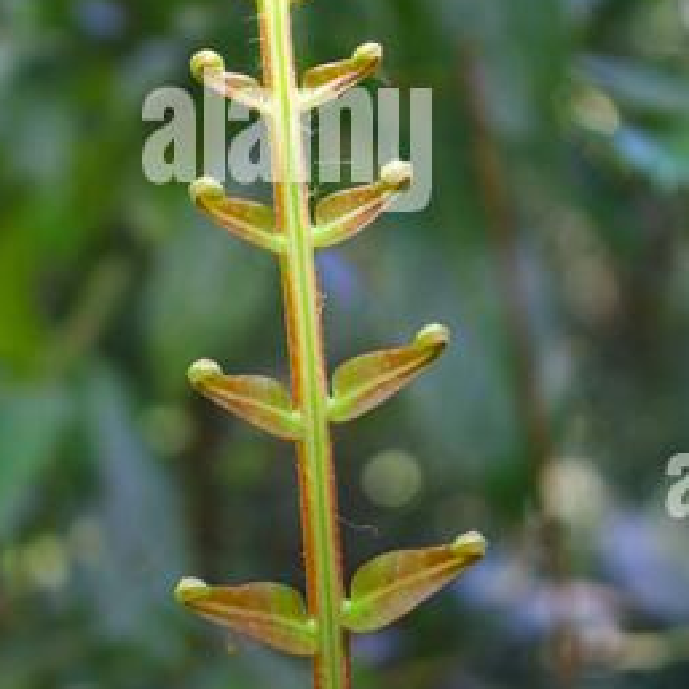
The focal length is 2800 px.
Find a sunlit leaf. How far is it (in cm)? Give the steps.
Pixel: (406, 580)
Edge pixels: (344, 615), (483, 540)
Span in pixels = sqrt((483 - 344)^2 + (615 - 540)^2) = 158 px
Physical span ≈ 2.6 cm
Distance from the camera = focal length * physical span / span in pixels = 2800 * 2.6 / 158 = 46.1 cm
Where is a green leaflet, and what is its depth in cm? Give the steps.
Pixel: (256, 612)
Edge pixels: (178, 585), (315, 634)
Span in pixels = sqrt((315 - 178)^2 + (634 - 585)^2) = 145 px
Physical span ≈ 2.4 cm
Distance from the camera = focal length * physical span / span in pixels = 2800 * 2.4 / 145 = 46.3 cm
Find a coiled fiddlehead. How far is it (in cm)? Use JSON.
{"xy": [290, 226], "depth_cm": 45.9}
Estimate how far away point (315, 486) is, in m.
0.450
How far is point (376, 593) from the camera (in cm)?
46.7
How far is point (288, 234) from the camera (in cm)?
45.9
